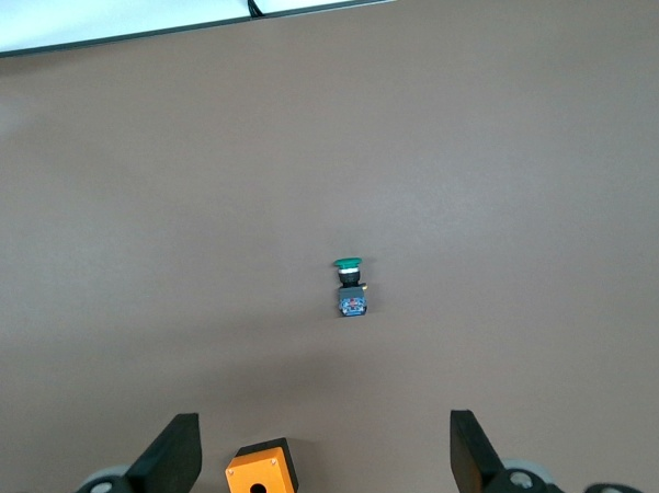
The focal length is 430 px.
* **the green cap @ (344, 263) approach depth from the jaw tips:** 412 millimeters
* **planar TCP move to the green cap @ (344, 263):** Right: 3 millimeters / up: 14 millimeters
